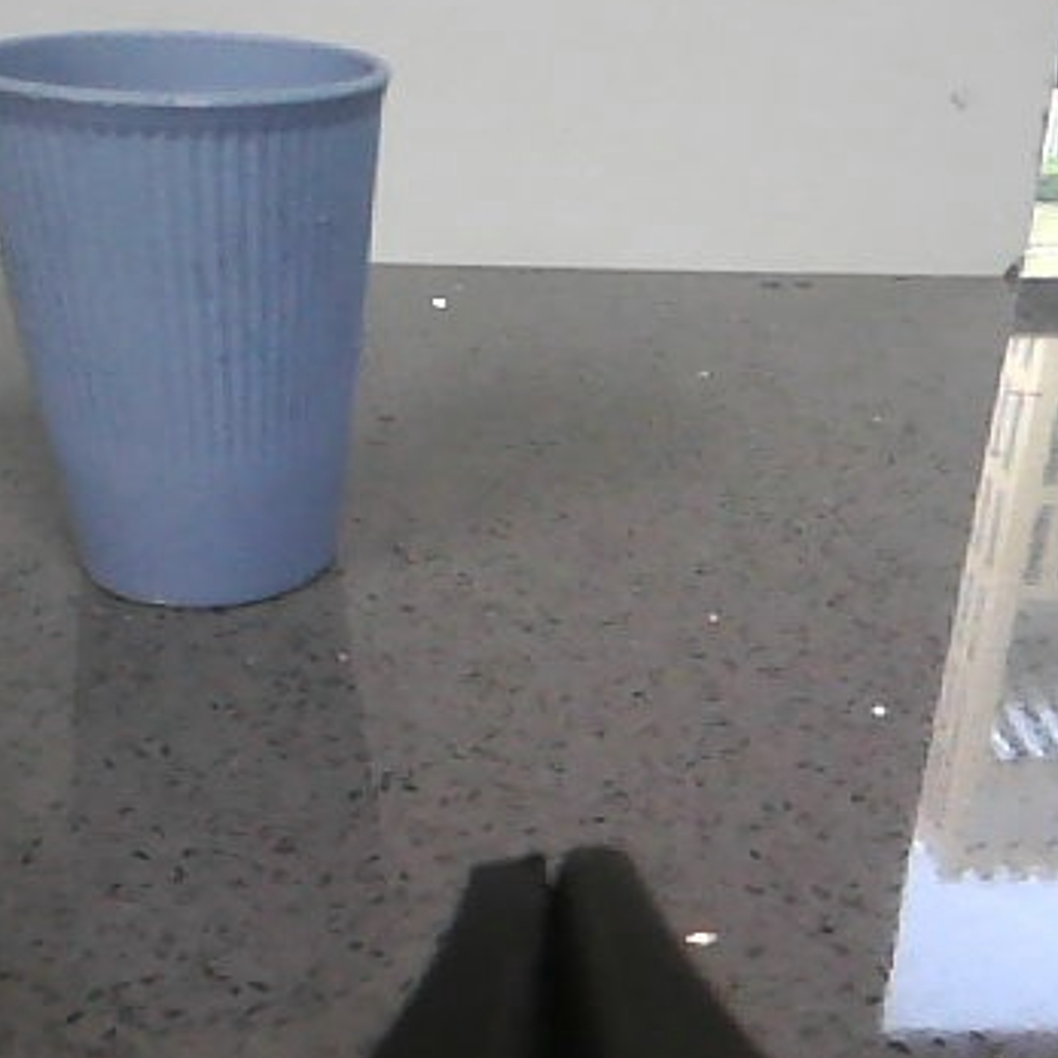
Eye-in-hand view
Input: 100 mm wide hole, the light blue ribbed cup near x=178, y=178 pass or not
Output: Yep
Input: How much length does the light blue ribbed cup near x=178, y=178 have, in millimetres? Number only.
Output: 121
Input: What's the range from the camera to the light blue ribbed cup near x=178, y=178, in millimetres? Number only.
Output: 261
